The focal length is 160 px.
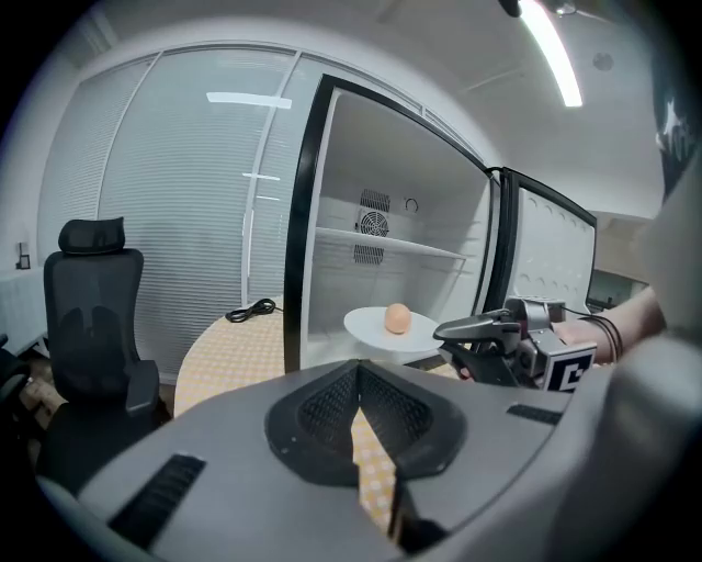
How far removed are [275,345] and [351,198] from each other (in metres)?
0.41

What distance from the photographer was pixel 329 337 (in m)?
0.32

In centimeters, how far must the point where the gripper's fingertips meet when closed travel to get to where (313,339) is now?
21.3

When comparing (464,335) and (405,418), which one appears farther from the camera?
(464,335)

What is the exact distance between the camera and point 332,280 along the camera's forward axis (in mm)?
421

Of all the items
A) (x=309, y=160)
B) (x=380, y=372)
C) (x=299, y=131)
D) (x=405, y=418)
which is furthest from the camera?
(x=299, y=131)

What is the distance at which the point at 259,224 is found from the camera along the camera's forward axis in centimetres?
79.5

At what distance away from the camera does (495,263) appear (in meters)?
0.30

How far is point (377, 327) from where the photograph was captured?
24.1 centimetres

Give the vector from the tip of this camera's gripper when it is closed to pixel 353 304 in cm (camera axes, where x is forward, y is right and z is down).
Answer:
(34.4, -0.6, 1.5)

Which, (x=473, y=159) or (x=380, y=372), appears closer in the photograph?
(x=380, y=372)

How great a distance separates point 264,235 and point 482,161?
3.104 ft

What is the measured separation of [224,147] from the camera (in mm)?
607

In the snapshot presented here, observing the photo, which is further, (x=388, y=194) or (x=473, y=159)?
(x=388, y=194)

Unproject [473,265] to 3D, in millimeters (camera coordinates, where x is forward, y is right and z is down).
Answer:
(337, 280, -35)

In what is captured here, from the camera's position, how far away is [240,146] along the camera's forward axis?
0.64m

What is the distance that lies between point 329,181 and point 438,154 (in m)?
0.24

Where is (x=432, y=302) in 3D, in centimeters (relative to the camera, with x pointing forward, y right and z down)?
(44.4, 22.7, 6.4)

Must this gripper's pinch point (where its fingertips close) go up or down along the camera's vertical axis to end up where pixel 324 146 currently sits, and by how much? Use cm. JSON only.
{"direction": "up", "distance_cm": 21.3}

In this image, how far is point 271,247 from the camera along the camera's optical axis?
849 millimetres

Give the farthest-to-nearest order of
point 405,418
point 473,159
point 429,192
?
1. point 429,192
2. point 473,159
3. point 405,418

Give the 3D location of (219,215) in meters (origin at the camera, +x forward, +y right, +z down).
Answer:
(0.696, -0.695, -0.336)

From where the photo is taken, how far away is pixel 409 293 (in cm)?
51.6

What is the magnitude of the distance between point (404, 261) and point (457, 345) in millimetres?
337

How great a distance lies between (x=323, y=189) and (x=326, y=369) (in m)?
0.38

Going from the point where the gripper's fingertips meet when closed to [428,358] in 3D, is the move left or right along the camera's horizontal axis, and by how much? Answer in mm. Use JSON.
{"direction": "right", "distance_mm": 152}

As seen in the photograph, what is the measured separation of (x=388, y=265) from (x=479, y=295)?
0.828 ft
